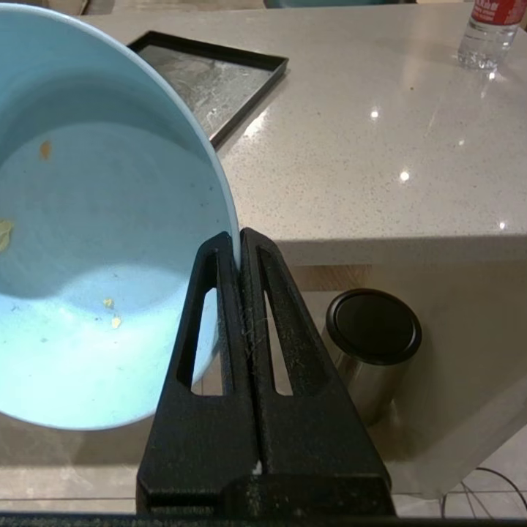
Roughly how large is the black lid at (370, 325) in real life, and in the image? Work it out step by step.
True span ≈ 20.1 cm
Endpoints: (330, 305), (417, 349)
Span in pixels = √((417 − 330)² + (349 − 305)²) = 97 px
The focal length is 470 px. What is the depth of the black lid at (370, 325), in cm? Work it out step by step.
Depth = focal length × true span ÷ span in pixels = 470 × 20.1 ÷ 97 = 97.4 cm
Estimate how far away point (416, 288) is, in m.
1.098
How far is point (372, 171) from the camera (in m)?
0.540
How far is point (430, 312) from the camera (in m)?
1.026
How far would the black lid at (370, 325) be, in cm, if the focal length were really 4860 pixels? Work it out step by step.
Depth = focal length × true span ÷ span in pixels = 4860 × 20.1 ÷ 97 = 1007.1 cm
